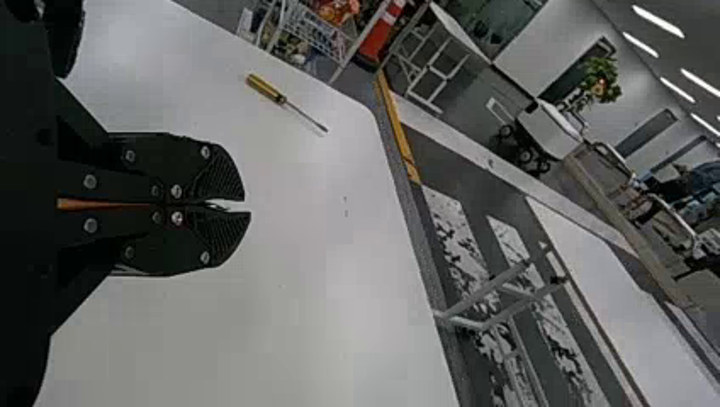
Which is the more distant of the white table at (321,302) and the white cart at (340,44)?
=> The white cart.
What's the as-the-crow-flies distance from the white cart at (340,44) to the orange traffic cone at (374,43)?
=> 82.6 in.
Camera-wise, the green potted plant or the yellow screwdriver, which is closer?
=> The yellow screwdriver.
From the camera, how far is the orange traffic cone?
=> 131.3 in.
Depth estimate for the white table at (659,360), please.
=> 41.2 in.
